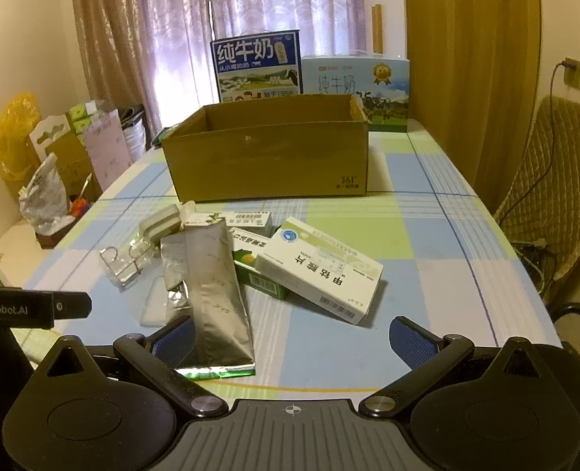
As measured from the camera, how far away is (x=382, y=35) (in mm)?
934

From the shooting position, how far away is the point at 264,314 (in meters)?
0.30

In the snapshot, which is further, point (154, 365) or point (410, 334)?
point (410, 334)

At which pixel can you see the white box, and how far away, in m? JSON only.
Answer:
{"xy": [325, 270], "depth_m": 0.287}

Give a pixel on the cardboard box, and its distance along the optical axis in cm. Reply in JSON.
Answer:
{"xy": [268, 152], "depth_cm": 44.5}

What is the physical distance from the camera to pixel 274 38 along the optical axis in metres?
0.61

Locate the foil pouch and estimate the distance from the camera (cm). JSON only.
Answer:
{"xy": [210, 290], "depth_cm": 27.4}

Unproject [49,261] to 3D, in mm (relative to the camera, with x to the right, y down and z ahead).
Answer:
(-446, 43, 413)

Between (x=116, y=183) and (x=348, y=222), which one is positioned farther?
(x=116, y=183)

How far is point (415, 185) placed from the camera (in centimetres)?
50.1

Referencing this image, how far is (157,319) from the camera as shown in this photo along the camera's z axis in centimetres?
30.3

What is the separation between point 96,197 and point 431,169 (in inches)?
54.39

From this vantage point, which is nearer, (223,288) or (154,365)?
(154,365)

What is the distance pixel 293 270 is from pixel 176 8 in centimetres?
177.9

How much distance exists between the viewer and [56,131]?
3.952 feet

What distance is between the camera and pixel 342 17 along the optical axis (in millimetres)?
1245

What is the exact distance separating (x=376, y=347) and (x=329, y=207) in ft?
0.84

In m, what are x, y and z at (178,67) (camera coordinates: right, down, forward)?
(-0.660, -0.999, 1.464)

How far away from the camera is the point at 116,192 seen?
23.55 inches

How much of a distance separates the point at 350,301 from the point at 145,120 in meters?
1.85
